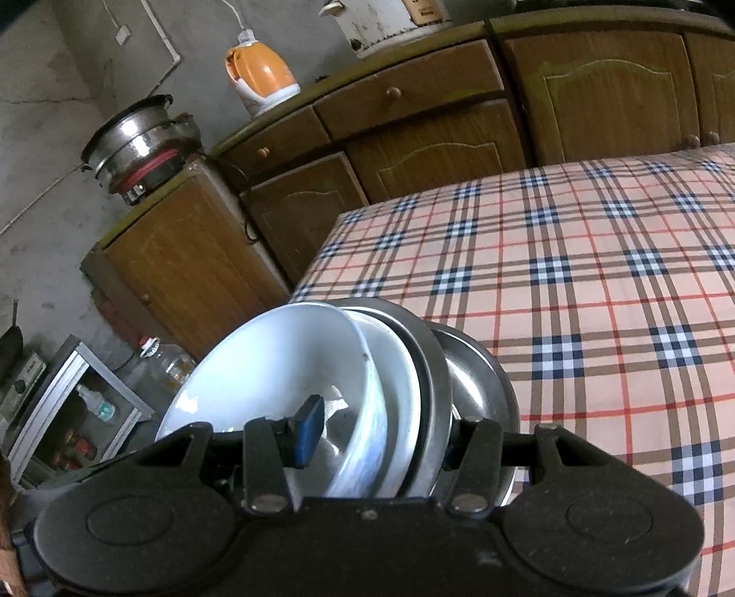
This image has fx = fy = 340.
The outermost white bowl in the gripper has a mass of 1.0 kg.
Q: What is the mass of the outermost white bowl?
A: 1.0 kg
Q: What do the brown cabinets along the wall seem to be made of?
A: Brown wood
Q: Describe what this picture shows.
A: A black gripper is in front of some nested bowls beside a checked tablecloth, in a room with brown cabinets and grey walls.
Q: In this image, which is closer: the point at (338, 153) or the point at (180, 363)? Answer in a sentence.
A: The point at (338, 153) is the nearer one.
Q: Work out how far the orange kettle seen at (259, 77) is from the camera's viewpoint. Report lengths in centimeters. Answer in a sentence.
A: I'd estimate 69 cm.
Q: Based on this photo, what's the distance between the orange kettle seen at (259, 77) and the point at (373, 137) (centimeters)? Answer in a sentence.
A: It's about 39 cm.
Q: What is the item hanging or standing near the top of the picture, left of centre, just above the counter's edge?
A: It looks like an orange and white electric kettle.
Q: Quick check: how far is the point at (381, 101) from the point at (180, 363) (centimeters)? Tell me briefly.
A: About 98 cm.
